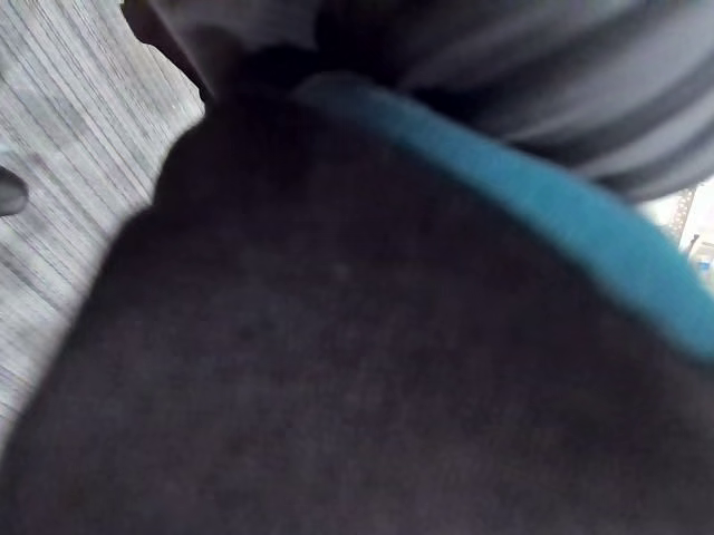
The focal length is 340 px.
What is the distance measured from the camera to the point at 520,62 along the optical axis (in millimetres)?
66

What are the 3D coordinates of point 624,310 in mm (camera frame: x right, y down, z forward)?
(45, 6, 59)

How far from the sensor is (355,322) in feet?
0.206

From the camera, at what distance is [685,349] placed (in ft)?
0.186

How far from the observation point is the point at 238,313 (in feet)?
0.215

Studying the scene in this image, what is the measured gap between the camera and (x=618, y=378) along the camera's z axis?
0.054 meters

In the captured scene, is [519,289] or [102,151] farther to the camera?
[102,151]

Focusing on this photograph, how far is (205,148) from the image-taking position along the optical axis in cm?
7.7

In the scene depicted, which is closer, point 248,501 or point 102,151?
point 248,501

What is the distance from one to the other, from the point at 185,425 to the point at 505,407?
0.174ft

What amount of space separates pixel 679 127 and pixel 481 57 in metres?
0.049

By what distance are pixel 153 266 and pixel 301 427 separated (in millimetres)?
39

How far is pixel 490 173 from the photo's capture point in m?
0.068

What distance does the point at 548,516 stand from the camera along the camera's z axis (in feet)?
0.164

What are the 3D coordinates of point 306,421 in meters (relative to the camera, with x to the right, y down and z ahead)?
(-0.011, 0.026, 0.061)

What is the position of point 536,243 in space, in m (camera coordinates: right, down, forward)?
(0.032, -0.007, 0.064)

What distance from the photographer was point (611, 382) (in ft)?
0.176

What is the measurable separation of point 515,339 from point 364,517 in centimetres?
3.7

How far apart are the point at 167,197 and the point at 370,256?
0.044m
